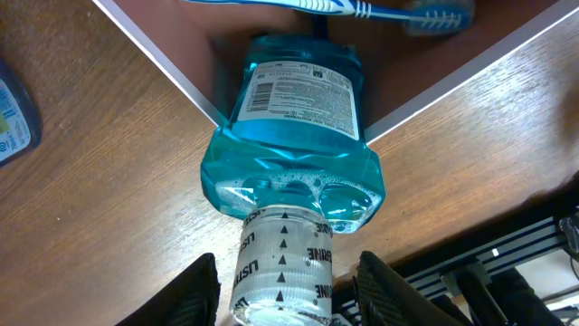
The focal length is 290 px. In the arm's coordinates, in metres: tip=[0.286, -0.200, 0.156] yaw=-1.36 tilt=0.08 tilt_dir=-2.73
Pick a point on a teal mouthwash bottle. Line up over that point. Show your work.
Teal mouthwash bottle: pixel (292, 172)
Spot straight below the gripper: (286, 100)
Error right in the picture ~ 0.002 m
Error up in the picture ~ 0.015 m, after correcting for the viewing angle (in raw pixels, the point is below the landing spot)
Picture right, in the arm's axes = (cos(yaw), sin(yaw)) = (cos(-1.36), sin(-1.36)) = (0.209, -0.978)
Picture up, in the arm's axes = (-sin(yaw), cos(yaw)) = (0.978, 0.209)
Move = error right * picture right + error up * picture up = 0.002 * (0.209, -0.978) + 0.015 * (0.978, 0.209) = (0.015, 0.001) m
New position = tip + move = (0.286, -0.200) + (0.015, 0.001) = (0.301, -0.199) m
Length of the move = sqrt(0.015**2 + 0.001**2) = 0.015 m
Lined up already (within 0.02 m)? 0.015 < 0.02, so yes
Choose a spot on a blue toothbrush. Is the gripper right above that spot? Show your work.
Blue toothbrush: pixel (432, 17)
Spot straight below the gripper: (286, 100)
Error right in the picture ~ 0.083 m
Error up in the picture ~ 0.066 m
Picture right, in the arm's axes = (cos(yaw), sin(yaw)) = (cos(-1.36), sin(-1.36)) = (0.209, -0.978)
Picture up, in the arm's axes = (-sin(yaw), cos(yaw)) = (0.978, 0.209)
Move = error right * picture right + error up * picture up = 0.083 * (0.209, -0.978) + 0.066 * (0.978, 0.209) = (0.082, -0.067) m
New position = tip + move = (0.286, -0.200) + (0.082, -0.067) = (0.368, -0.267) m
Length of the move = sqrt(0.082**2 + (-0.067)**2) = 0.106 m
Lined up (within 0.02 m)? 0.106 >= 0.02, so no
